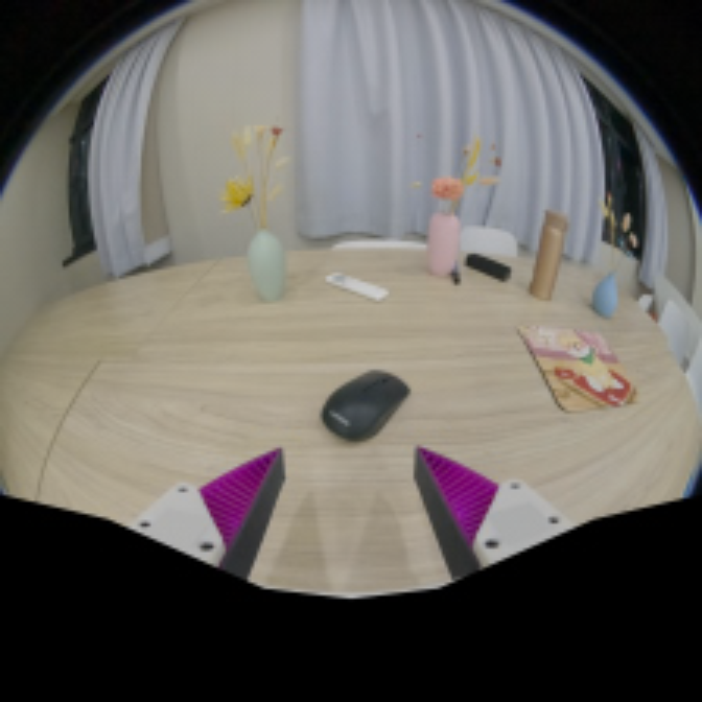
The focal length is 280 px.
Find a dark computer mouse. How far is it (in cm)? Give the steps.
Location: (358, 408)
Edge pixels: (345, 386), (385, 426)
Size in the image = sqrt((385 - 345)^2 + (426 - 386)^2) = 57 px
Actual size ≈ 5.8 cm
Distance = focal length * actual size / size in the image = 280 * 5.8 / 57 = 28.5 cm
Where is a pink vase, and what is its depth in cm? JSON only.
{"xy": [443, 230], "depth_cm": 52.1}
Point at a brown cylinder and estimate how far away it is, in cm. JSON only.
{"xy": [553, 227], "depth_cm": 42.3}
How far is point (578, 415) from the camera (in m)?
0.267
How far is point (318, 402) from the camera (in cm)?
30.8
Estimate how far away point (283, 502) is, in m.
0.211
